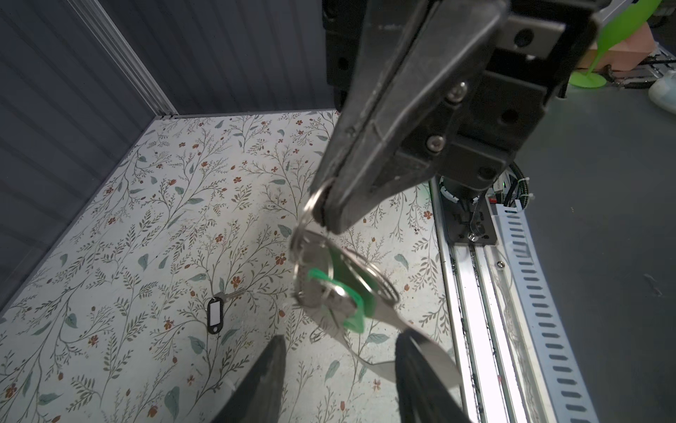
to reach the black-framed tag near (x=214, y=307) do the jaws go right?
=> no
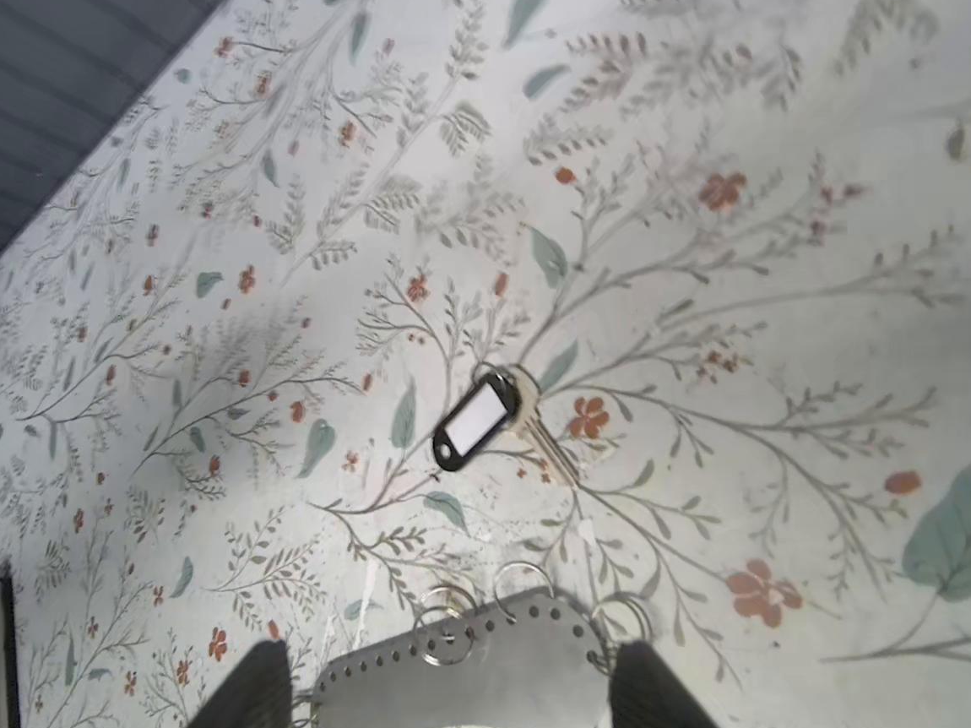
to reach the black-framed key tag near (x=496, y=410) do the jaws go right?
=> yes
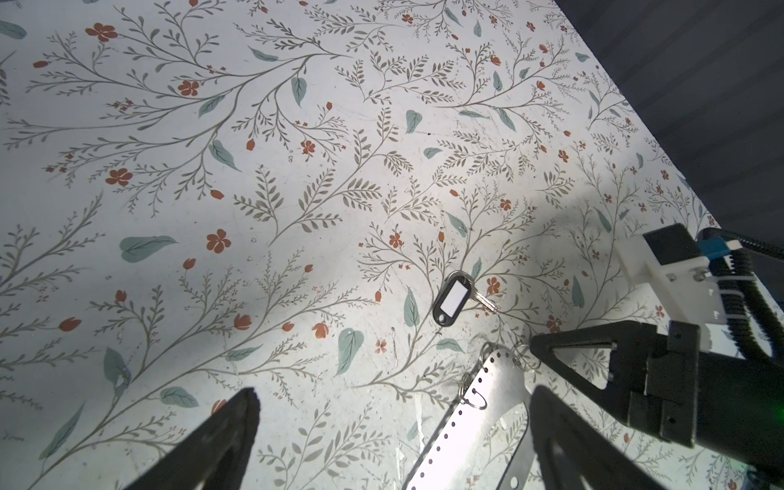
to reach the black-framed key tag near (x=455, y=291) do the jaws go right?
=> yes
